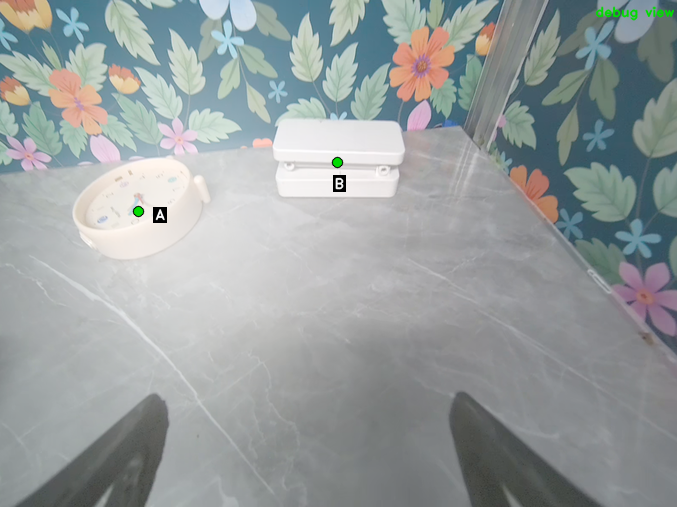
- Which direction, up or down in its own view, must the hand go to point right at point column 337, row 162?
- In the picture, up.
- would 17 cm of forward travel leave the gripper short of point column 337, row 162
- yes
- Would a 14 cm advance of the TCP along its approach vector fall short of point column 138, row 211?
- yes
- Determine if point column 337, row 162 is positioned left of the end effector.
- no
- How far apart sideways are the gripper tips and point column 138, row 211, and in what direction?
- Looks like 16.9 cm left.
